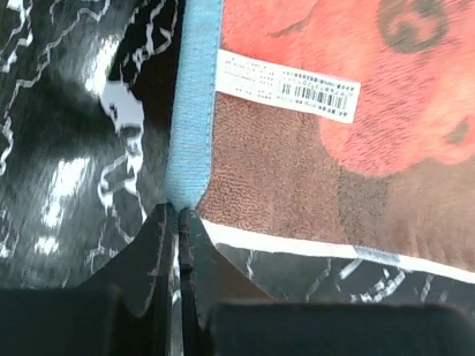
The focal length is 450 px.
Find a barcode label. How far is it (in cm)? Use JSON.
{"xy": [259, 81], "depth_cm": 19.7}
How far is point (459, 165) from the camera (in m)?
0.243
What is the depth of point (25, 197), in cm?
18.9
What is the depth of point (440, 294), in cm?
31.6
